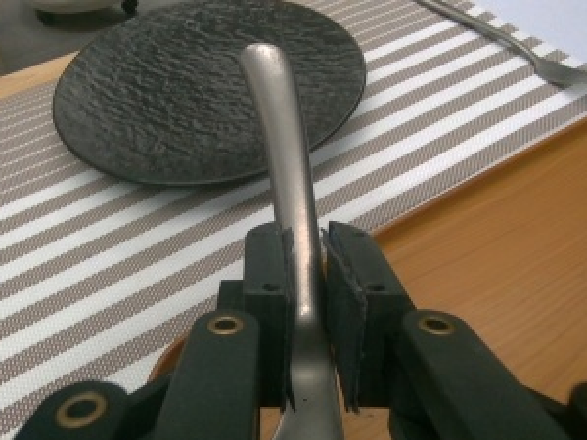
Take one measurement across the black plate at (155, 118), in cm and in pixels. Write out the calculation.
True size: about 19.8 cm
Opposite edges: (55, 92), (361, 92)
Size in pixels = 361 - 55 = 306 px
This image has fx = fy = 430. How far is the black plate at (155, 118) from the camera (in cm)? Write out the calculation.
Depth = focal length * true size / size in pixels = 430 * 19.8 / 306 = 27.8 cm
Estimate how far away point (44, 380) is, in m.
0.19
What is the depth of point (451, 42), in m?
0.32
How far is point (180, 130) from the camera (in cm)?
27.2
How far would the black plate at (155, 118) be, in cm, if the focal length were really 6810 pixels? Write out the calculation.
Depth = focal length * true size / size in pixels = 6810 * 19.8 / 306 = 440.6 cm
